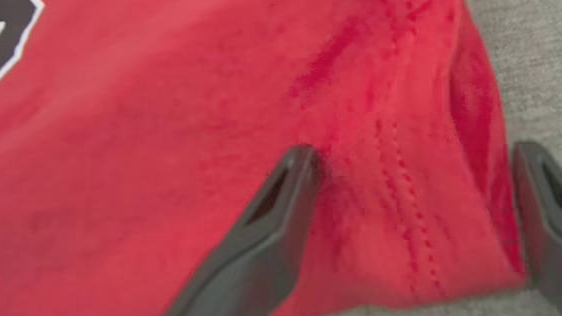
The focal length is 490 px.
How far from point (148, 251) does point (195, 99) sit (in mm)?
37

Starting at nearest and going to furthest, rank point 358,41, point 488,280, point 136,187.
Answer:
1. point 488,280
2. point 358,41
3. point 136,187

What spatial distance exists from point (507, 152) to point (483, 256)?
0.076 ft

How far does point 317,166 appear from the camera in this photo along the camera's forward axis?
10.7cm

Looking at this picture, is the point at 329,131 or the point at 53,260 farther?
the point at 53,260

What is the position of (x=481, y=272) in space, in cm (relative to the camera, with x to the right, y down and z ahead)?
(3.6, 2.1, 8.6)

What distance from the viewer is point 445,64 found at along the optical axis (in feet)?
0.29

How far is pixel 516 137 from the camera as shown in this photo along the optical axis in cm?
9.4

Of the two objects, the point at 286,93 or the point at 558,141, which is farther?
the point at 286,93

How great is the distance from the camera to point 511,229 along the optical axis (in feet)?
0.30

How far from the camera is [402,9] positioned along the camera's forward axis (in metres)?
0.10

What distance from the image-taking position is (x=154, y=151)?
0.13 m

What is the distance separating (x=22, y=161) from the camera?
0.14 meters

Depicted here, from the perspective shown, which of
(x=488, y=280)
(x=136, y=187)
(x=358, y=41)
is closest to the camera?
(x=488, y=280)

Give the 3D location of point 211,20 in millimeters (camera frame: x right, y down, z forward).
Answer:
(-15, -32, 118)

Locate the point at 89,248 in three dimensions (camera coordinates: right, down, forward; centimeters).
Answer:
(-4.5, 2.1, 13.4)

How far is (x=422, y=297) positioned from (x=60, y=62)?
0.442ft

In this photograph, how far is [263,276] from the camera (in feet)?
0.27

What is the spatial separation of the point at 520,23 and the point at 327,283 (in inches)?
2.81

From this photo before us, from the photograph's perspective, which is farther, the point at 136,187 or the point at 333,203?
the point at 136,187

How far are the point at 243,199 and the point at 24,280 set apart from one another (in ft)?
0.20

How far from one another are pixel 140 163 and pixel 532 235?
91 mm

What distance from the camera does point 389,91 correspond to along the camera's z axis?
0.10 meters
